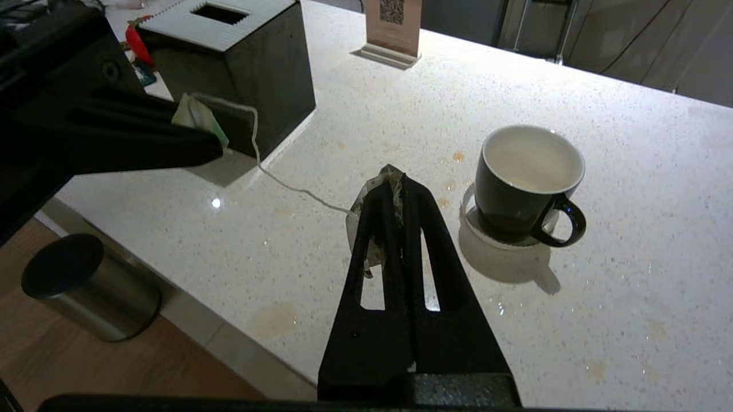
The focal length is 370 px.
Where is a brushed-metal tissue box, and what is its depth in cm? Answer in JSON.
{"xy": [227, 47], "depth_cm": 38.3}
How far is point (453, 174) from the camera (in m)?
0.456
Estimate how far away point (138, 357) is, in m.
1.148
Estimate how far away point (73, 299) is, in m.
0.986
